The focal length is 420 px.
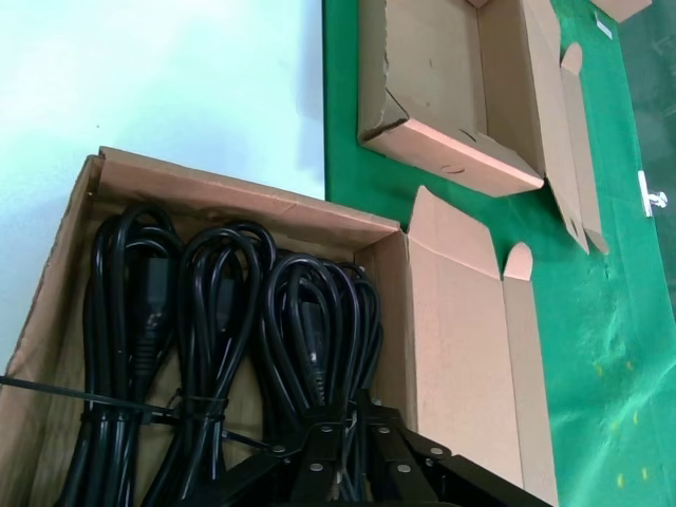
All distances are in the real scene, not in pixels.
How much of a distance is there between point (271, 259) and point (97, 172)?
0.326ft

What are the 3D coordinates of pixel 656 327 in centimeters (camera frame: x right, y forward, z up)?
(42.2, 54.6, -9.7)

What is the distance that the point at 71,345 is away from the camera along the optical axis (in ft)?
0.669

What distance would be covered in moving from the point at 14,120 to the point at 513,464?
413mm

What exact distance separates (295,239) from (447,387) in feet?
0.475

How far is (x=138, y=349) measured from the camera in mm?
205

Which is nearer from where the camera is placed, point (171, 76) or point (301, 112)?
point (171, 76)

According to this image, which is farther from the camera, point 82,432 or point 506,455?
point 506,455

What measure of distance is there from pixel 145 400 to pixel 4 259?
0.324 ft

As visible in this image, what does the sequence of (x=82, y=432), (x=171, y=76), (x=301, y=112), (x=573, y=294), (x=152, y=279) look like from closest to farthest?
(x=82, y=432) → (x=152, y=279) → (x=171, y=76) → (x=301, y=112) → (x=573, y=294)

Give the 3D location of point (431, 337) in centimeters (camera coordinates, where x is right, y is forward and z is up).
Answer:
(6.1, 27.7, -5.5)

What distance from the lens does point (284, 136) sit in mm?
304

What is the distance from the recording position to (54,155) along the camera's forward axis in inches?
8.82

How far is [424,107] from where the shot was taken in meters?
0.326

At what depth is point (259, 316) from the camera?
232 millimetres

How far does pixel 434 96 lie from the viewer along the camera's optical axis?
398 millimetres

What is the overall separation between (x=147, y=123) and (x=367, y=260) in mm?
168

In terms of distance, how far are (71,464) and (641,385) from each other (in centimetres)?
57.6

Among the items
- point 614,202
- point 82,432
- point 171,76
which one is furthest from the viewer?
point 614,202

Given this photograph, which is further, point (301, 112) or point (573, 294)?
point (573, 294)

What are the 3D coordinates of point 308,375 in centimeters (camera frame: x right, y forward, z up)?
(-1.7, 23.0, -6.7)

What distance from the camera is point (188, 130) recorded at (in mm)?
268

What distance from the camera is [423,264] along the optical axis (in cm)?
28.5
